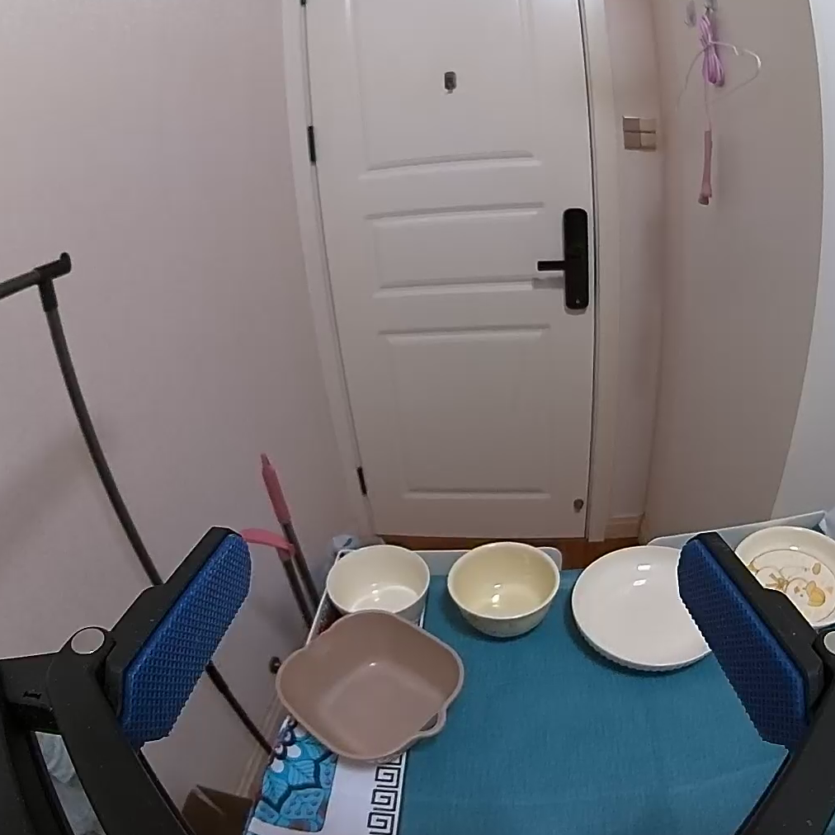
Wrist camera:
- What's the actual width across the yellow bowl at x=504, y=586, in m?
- ~0.122 m
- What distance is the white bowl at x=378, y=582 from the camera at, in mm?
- ~556 mm
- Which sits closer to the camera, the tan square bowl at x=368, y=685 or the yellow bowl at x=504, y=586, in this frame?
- the tan square bowl
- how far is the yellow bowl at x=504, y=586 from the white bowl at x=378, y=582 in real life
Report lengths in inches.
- ~5.8 in
